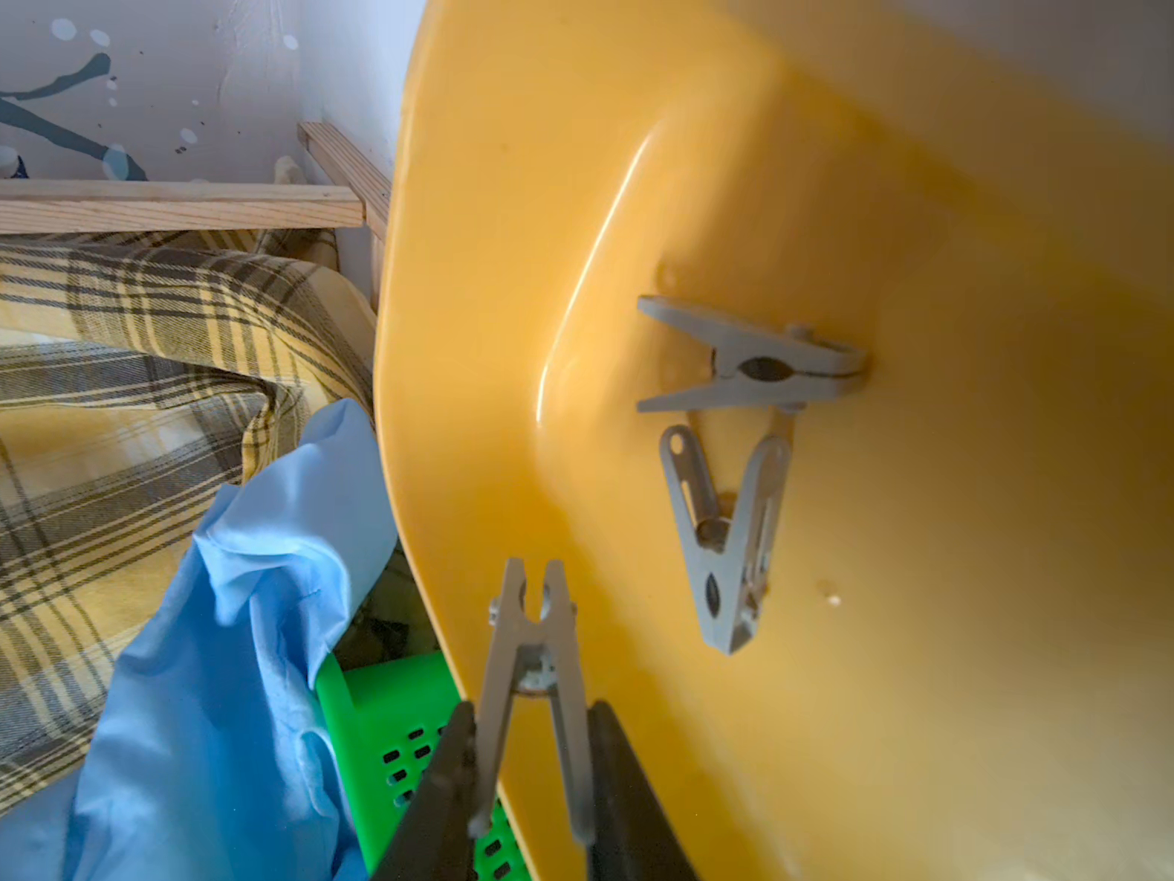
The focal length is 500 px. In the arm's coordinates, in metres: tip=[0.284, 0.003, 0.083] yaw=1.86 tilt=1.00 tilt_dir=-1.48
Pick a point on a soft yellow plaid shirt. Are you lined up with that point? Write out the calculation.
Soft yellow plaid shirt: pixel (46, 388)
Spot straight below the gripper: (730, 616)
Gap right in the image ≈ -0.319 m
Gap up in the image ≈ 0.019 m
Image right, in the arm's axes = (cos(yaw), sin(yaw)) = (cos(1.86), sin(1.86)) = (-0.285, 0.958)
Image up, in the arm's axes = (-sin(yaw), cos(yaw)) = (-0.958, -0.285)
Move = gap right × image right + gap up × image up = -0.319 × (-0.285, 0.958) + 0.019 × (-0.958, -0.285) = (0.073, -0.311) m
Goal = tip + move = (0.284, 0.003) + (0.073, -0.311) = (0.357, -0.308) m
Distance to move = √(0.073² + (-0.311)²) = 0.319 m
Lined up (within 0.02 m)? 0.319 ≥ 0.02, so no
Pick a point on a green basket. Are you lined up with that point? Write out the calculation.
Green basket: pixel (388, 704)
Spot straight below the gripper: (730, 616)
Gap right in the image ≈ -0.107 m
Gap up in the image ≈ -0.081 m
Image right, in the arm's axes = (cos(yaw), sin(yaw)) = (cos(1.86), sin(1.86)) = (-0.285, 0.958)
Image up, in the arm's axes = (-sin(yaw), cos(yaw)) = (-0.958, -0.285)
Move = gap right × image right + gap up × image up = -0.107 × (-0.285, 0.958) + (-0.081) × (-0.958, -0.285) = (0.108, -0.079) m
Goal = tip + move = (0.284, 0.003) + (0.108, -0.079) = (0.392, -0.076) m
Distance to move = √(0.108² + (-0.079)²) = 0.134 m
Lined up (within 0.02 m)? 0.134 ≥ 0.02, so no
